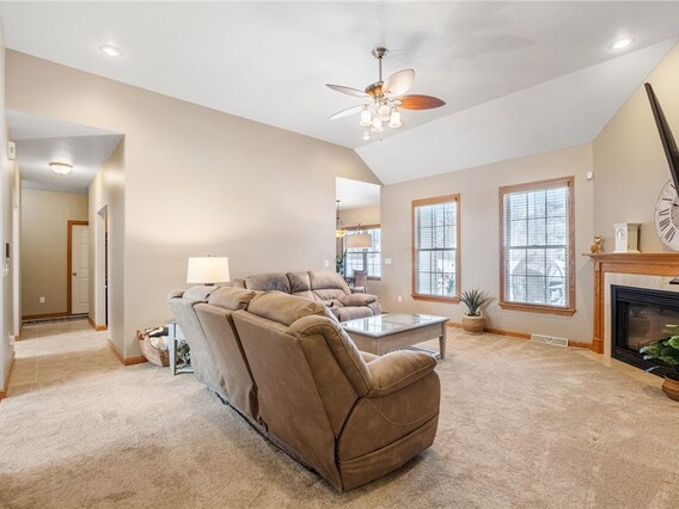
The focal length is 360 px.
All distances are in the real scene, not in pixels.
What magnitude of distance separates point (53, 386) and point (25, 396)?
0.24 metres

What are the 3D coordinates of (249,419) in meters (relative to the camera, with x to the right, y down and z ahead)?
(-0.66, 1.22, 2.69)

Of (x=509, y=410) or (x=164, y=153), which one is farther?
(x=164, y=153)

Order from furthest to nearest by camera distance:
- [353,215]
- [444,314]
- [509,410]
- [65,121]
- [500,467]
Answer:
[353,215] > [444,314] > [65,121] > [509,410] > [500,467]

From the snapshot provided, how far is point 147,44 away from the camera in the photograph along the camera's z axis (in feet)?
11.1

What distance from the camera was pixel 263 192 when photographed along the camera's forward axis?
17.6 feet

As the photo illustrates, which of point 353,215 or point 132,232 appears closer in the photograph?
point 132,232

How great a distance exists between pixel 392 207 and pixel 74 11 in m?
5.54

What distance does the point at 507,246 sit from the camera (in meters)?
5.64

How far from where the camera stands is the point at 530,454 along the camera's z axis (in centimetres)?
222

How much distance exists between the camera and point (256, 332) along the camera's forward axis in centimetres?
190

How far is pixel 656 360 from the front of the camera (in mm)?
3692

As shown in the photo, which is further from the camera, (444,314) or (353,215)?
(353,215)

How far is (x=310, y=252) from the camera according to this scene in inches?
234

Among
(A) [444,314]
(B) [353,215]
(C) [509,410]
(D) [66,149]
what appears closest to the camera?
(C) [509,410]

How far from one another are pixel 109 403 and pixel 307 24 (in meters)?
3.61

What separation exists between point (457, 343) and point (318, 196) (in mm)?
3145

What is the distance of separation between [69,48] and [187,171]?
5.17 ft

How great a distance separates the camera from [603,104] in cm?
422

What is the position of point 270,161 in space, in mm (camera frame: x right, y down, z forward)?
(-1025, -1387, 5445)

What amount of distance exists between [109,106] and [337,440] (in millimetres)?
4240

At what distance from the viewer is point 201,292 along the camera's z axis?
9.12 ft

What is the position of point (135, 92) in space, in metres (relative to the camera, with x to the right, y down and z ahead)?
(-2.34, -1.87, 4.21)
